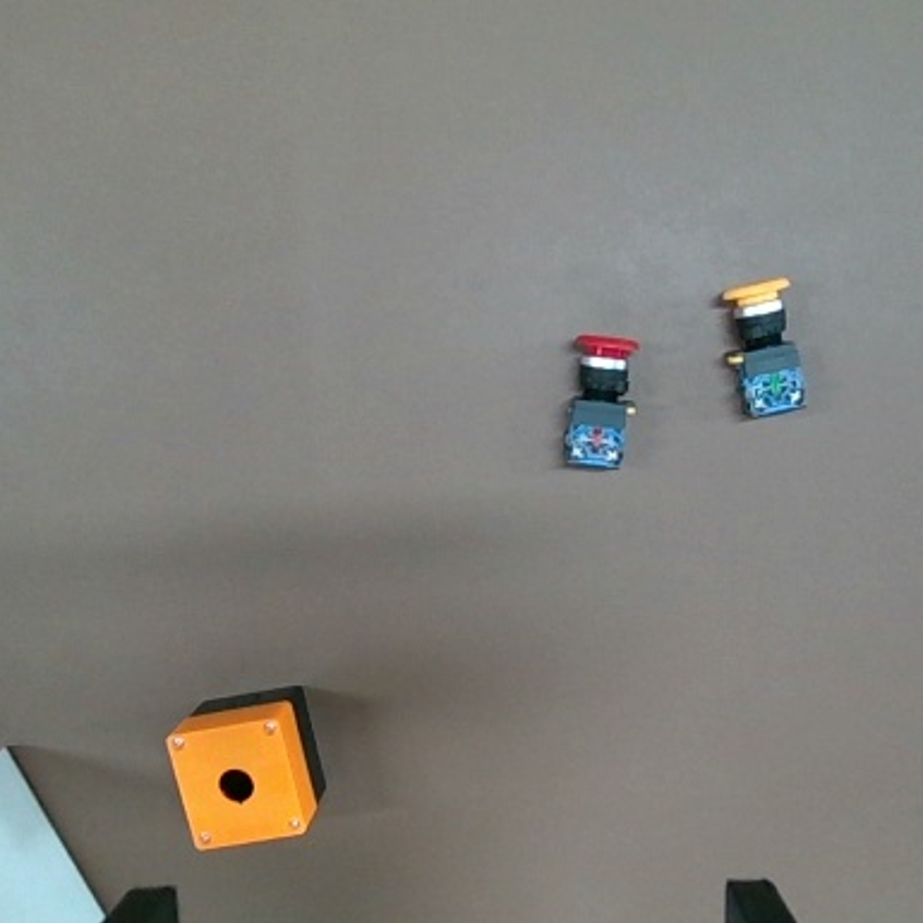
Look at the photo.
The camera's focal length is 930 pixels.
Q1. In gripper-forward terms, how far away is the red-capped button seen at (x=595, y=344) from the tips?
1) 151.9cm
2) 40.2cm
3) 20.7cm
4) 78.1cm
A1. 2

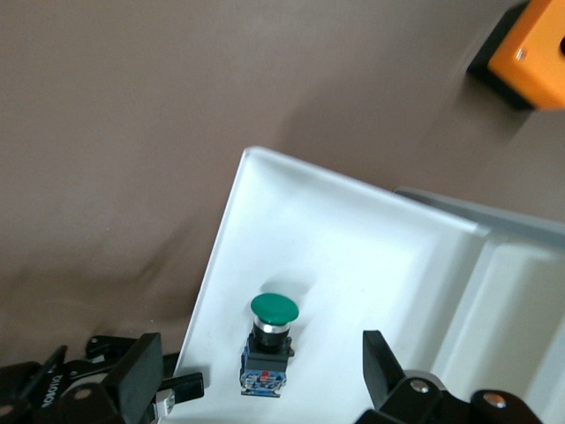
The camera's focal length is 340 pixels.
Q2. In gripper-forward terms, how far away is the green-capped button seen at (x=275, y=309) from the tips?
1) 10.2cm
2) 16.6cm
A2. 1

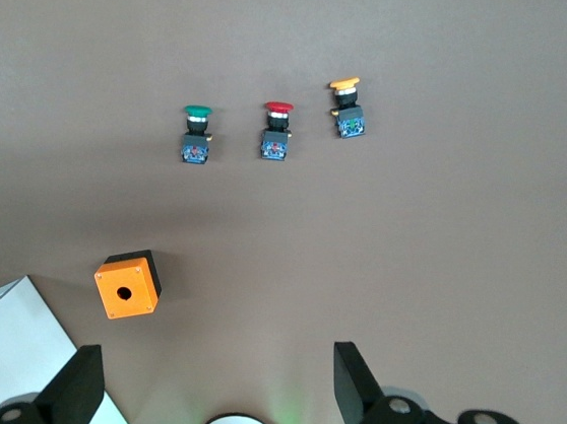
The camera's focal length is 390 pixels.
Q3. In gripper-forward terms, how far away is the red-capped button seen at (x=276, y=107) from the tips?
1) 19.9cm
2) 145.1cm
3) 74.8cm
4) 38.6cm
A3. 4

